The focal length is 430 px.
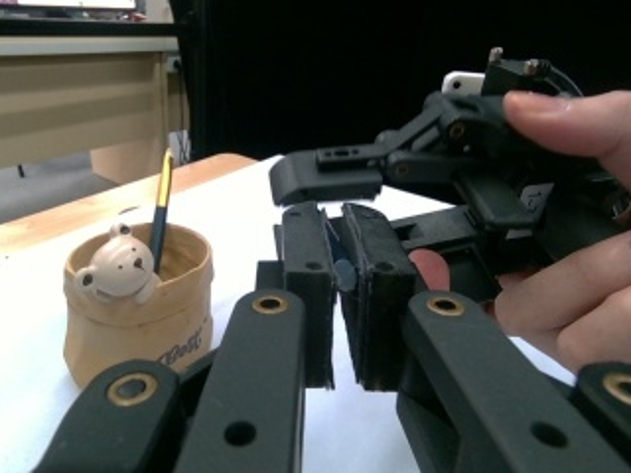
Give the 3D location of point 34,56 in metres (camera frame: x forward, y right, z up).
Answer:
(1.323, -0.913, 0.587)

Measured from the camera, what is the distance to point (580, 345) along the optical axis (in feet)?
0.485

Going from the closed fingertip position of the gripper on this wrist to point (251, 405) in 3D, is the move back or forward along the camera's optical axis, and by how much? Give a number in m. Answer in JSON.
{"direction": "back", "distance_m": 0.059}

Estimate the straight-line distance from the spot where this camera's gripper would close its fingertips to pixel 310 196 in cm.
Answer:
4.5

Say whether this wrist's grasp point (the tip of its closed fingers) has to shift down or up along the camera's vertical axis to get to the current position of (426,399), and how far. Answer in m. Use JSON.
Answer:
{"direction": "down", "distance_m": 0.029}

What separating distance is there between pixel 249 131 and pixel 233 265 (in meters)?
1.178

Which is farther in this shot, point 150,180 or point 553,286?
point 150,180

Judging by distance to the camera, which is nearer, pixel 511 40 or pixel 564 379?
pixel 564 379

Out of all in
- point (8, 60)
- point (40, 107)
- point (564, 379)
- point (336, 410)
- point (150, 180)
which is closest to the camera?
point (336, 410)

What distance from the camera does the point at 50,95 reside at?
140.9cm

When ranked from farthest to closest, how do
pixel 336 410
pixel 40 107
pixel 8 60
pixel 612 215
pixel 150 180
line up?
pixel 40 107 → pixel 8 60 → pixel 150 180 → pixel 336 410 → pixel 612 215

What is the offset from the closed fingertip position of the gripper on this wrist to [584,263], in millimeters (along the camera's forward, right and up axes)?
(34, 86, -7)

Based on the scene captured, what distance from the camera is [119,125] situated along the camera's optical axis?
1.670 metres

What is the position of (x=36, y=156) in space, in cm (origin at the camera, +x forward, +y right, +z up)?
(144.3, -98.7, 28.3)

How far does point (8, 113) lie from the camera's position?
1319 mm

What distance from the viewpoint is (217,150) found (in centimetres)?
150.7

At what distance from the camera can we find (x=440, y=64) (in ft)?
3.582

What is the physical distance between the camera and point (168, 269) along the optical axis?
0.870 ft

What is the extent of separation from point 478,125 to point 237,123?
142.1cm

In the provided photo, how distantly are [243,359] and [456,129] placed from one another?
12.0cm

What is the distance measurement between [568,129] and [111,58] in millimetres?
1748

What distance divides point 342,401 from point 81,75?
1.634 meters

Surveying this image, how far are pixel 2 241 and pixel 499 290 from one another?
1.419ft

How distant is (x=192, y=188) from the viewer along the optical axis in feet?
1.655

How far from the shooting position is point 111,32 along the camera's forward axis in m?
1.185

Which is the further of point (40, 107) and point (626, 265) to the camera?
point (40, 107)

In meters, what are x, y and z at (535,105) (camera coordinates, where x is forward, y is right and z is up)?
(0.145, 0.072, 0.043)
